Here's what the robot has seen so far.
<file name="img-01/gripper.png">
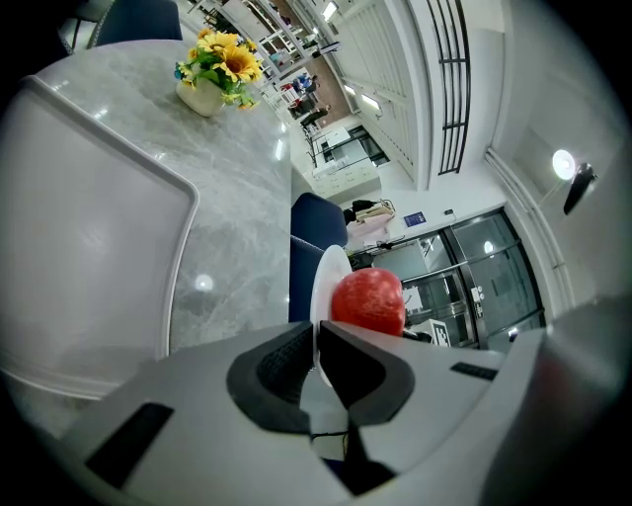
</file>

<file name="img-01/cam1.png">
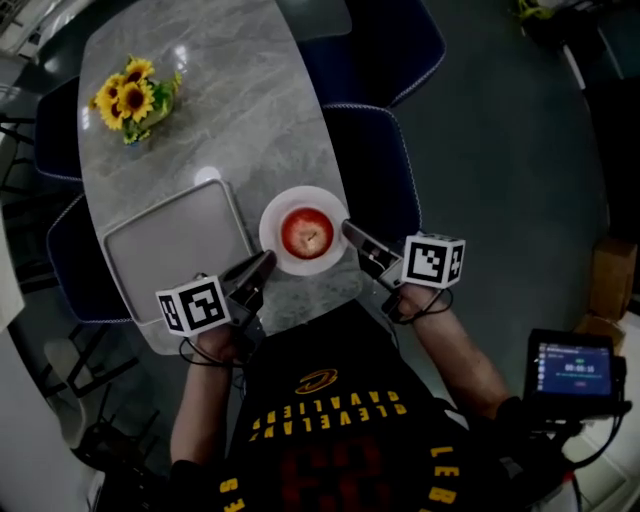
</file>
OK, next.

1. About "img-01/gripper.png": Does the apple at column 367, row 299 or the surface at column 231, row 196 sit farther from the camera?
The surface at column 231, row 196.
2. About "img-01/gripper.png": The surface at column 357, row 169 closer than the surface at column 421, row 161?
No.
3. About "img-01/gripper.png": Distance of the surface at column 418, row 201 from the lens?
About 2.90 meters.
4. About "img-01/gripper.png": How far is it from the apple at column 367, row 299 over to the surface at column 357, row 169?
About 4.18 meters.
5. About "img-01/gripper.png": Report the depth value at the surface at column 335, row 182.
About 3.69 meters.
